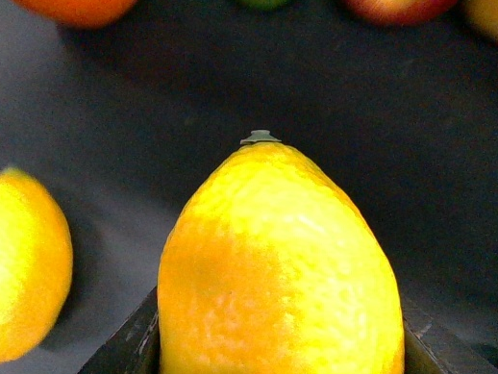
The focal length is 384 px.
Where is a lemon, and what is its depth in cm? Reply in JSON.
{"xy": [282, 299], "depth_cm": 6.6}
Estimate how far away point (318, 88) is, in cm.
25.3
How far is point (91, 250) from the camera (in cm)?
22.1
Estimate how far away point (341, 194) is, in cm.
8.3
